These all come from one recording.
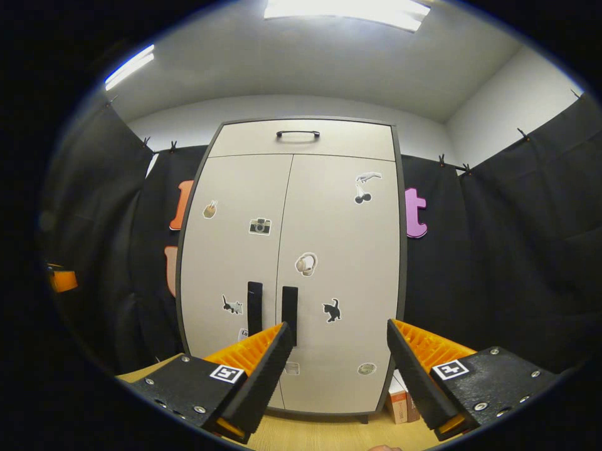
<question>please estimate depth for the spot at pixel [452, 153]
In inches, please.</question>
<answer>58.5 inches</answer>
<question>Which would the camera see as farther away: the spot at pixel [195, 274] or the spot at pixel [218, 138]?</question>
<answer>The spot at pixel [218, 138]</answer>
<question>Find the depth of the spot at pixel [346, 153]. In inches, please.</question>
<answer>18.5 inches</answer>
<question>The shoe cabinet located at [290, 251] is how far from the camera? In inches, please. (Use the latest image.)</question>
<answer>14.8 inches</answer>
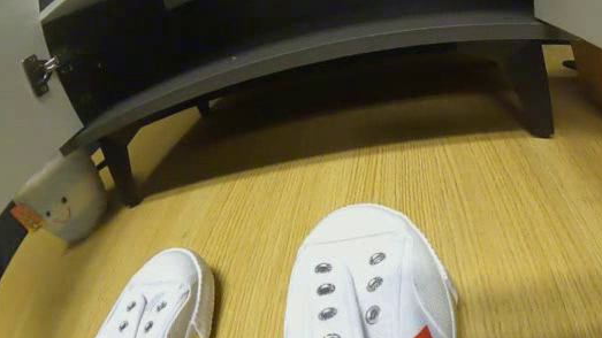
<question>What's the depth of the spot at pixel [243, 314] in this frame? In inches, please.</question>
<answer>8.3 inches</answer>
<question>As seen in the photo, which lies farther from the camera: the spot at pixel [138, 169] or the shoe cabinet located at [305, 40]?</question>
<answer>The spot at pixel [138, 169]</answer>
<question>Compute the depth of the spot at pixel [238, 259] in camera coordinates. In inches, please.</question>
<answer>10.1 inches</answer>
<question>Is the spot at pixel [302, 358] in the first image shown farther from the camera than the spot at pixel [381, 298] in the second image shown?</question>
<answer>Yes</answer>
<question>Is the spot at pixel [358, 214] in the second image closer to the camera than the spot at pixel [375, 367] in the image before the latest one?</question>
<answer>Yes</answer>
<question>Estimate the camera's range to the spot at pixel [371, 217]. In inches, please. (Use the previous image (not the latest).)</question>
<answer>15.5 inches</answer>
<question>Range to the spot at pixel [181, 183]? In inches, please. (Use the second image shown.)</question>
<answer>16.1 inches</answer>
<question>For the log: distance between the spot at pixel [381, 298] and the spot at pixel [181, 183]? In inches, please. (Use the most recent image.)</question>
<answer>12.7 inches</answer>
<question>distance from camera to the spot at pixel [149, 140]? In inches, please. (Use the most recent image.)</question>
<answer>24.4 inches</answer>
